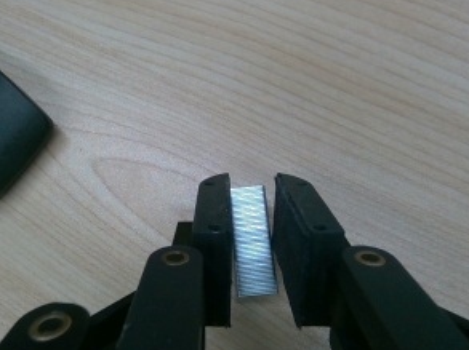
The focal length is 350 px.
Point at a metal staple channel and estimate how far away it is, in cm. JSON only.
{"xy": [255, 272], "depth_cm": 9.4}
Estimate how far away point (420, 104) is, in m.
0.132
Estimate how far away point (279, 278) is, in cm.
9.7
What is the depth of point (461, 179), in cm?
12.2
